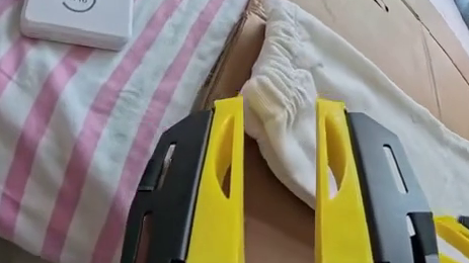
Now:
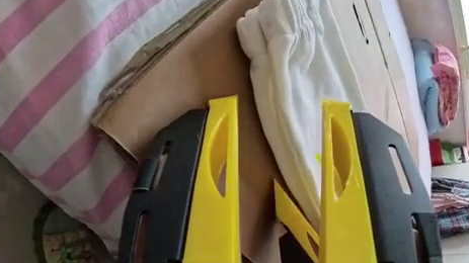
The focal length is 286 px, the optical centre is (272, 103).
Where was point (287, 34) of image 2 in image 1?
[277, 116]
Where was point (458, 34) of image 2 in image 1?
out of view
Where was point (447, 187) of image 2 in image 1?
out of view
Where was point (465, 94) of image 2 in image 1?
out of view
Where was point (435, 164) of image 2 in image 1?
out of view
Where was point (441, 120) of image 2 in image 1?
out of view
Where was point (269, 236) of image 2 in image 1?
out of view
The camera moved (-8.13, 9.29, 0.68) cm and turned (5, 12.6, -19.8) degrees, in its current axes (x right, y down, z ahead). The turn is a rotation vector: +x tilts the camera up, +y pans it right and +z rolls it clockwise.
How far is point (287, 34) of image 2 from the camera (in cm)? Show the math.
Same point in image 1: (277, 116)
Lens distortion: small
Corrected for the turn = (277, 116) rotated by (-5, -12.6, 19.8) degrees = (205, 131)
Shift in y = 131 − 34 = 97 px
Pixels from centre = 131 − 103 = 28 px
Depth = (focal length × move down − pixels from centre × move ahead) ÷ shift = (286 × 9.29 − 28 × 0.68) ÷ 97 = (2656.94 − 19.04) ÷ 97 = 2637.9 ÷ 97 = 27.2 cm
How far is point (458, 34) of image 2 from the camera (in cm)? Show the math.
Same point in image 1: out of view, so can't triangulate
Depth by eye ≈ 292.1 cm
